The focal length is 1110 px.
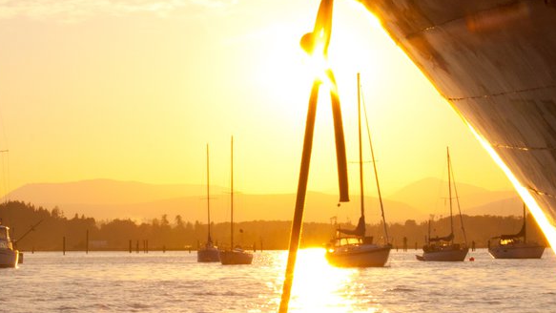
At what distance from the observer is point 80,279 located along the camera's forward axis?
71.3m

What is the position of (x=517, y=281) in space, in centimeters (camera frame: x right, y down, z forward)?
(1248, 653, 5933)

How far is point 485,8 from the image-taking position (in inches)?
187

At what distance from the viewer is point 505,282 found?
191ft

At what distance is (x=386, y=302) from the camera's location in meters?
40.7

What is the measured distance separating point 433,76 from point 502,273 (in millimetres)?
69975

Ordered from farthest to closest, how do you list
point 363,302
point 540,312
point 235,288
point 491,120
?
point 235,288 > point 363,302 > point 540,312 > point 491,120

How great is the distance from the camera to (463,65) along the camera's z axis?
17.9 feet

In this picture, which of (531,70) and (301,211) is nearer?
(531,70)

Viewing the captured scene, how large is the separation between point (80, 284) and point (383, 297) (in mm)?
22347

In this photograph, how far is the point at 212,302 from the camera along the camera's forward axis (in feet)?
134

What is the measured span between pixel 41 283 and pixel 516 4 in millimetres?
59024

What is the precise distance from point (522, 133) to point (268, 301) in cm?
3733

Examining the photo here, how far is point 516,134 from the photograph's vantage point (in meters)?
5.51

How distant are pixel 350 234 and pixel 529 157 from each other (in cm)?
6575

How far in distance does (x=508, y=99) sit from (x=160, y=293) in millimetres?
44240

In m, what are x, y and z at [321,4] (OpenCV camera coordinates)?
(0.24, -0.82, 6.03)

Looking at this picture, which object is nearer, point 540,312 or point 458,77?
point 458,77

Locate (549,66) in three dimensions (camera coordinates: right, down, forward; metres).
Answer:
(1.12, -0.37, 4.66)

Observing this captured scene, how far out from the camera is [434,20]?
5.28 meters

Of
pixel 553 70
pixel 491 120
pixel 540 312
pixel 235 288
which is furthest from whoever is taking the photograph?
pixel 235 288

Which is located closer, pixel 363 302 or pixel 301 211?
pixel 301 211

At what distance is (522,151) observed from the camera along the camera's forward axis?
5.64 metres
